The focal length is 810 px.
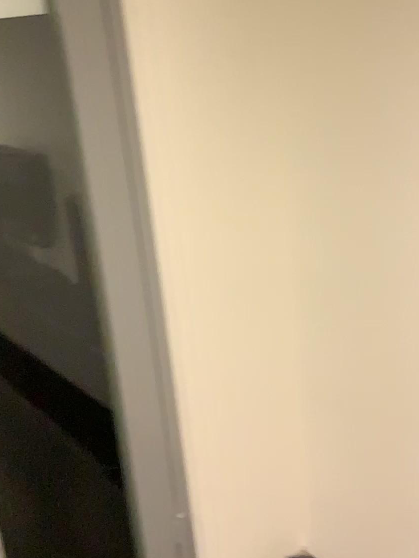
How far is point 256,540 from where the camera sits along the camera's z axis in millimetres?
2124

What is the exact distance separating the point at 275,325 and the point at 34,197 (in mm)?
1264

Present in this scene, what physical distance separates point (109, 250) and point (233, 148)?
355 mm

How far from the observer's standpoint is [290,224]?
71.6 inches

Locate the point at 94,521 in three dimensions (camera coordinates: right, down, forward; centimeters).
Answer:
(-33, 70, 244)

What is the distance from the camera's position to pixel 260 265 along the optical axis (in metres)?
1.86

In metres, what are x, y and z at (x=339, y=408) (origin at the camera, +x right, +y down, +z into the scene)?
(0.30, 0.30, 1.90)

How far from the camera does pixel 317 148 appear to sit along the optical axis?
66.9 inches

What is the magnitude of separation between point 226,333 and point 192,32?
2.31ft

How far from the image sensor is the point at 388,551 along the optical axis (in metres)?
1.90

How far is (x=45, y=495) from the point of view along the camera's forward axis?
2.60 m

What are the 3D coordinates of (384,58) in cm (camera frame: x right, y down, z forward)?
(32, -41, 145)

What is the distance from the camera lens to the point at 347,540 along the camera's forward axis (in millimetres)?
2015

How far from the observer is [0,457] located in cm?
284

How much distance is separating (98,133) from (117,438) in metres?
0.71

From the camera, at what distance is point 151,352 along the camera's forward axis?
5.95 ft
